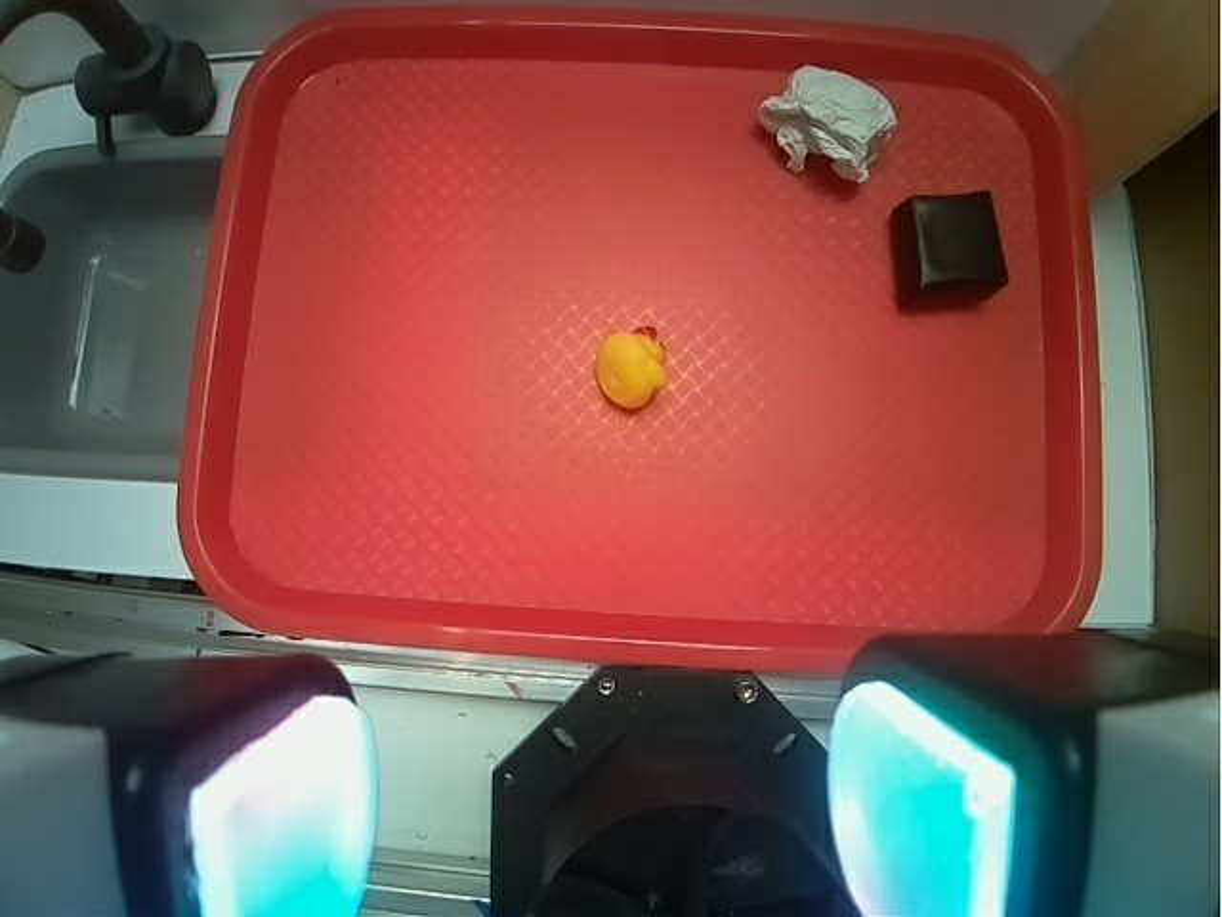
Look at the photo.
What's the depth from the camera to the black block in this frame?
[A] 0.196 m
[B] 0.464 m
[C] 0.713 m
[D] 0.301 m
[D]
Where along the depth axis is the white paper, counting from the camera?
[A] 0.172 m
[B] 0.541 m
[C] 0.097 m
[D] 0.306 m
[D]
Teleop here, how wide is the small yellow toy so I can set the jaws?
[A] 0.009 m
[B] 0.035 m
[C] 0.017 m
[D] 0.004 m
[B]
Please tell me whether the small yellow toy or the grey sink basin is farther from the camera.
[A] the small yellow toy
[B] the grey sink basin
[B]
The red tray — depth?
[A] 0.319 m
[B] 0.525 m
[A]
